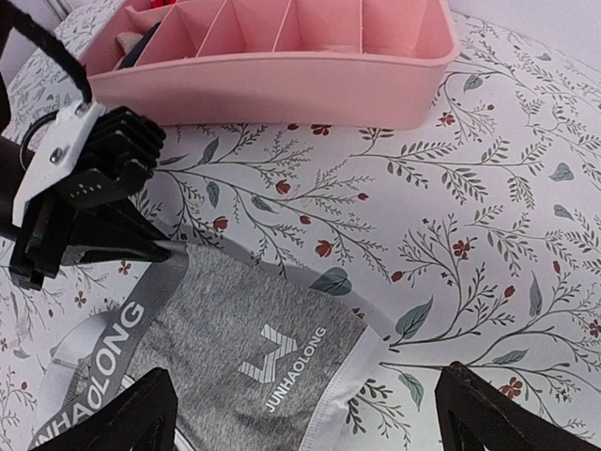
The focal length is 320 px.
The distance from the fingertips to the pink divided tray located at (362, 63) is 171 mm.
